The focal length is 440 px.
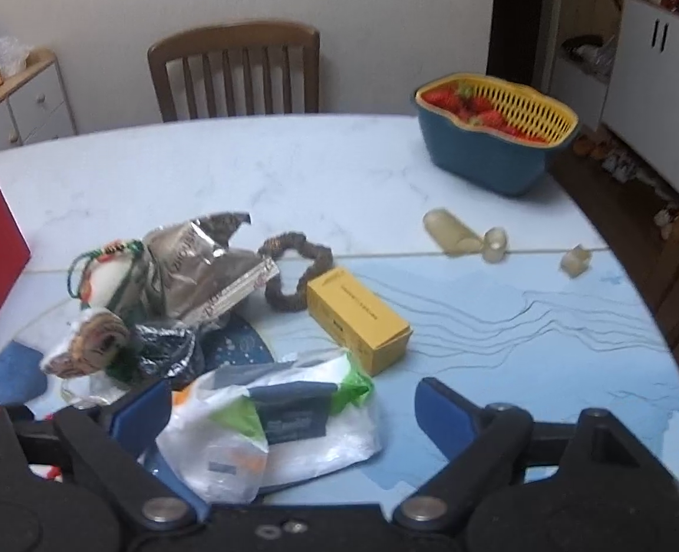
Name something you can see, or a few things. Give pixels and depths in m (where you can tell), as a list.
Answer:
- brown ring (294,270)
- yellow box (355,315): 0.274 m
- white plastic bag (275,419): 0.208 m

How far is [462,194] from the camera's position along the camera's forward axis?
43.4 centimetres

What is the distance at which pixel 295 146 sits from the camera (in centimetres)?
50.2

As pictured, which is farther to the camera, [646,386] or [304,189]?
[304,189]

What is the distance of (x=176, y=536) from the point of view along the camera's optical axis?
0.159ft

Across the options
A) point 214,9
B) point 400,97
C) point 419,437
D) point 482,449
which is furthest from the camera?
point 400,97

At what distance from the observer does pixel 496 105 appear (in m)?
0.50

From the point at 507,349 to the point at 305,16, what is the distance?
3.525ft

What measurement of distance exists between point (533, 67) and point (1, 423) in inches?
130.57

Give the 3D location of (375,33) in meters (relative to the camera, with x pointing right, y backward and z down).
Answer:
(0.114, -1.089, -0.673)

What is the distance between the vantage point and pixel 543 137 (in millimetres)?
474

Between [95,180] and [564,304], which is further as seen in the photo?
[95,180]

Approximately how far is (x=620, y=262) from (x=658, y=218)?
444 millimetres

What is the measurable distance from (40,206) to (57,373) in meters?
0.31

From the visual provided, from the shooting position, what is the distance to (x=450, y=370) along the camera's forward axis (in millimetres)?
282

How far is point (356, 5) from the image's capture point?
1.03 metres

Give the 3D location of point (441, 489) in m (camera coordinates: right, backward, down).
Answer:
(0.017, -0.063, 0.034)

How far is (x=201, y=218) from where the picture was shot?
28.1 cm
